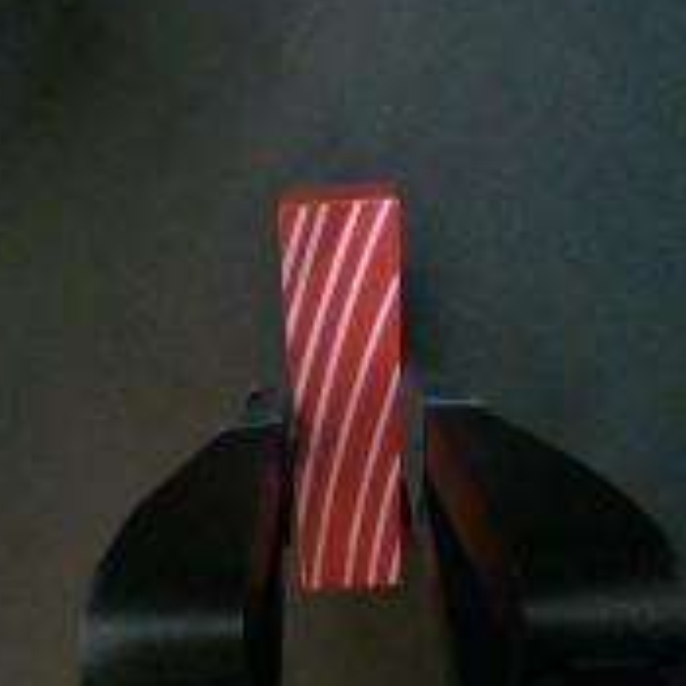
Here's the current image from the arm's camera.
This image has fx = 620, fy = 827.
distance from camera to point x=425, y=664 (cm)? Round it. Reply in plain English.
I'd say 18 centimeters.
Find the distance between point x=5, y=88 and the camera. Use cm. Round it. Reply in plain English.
I'd estimate 17 centimeters.
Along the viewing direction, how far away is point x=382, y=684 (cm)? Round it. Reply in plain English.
Somewhere near 18 centimeters.
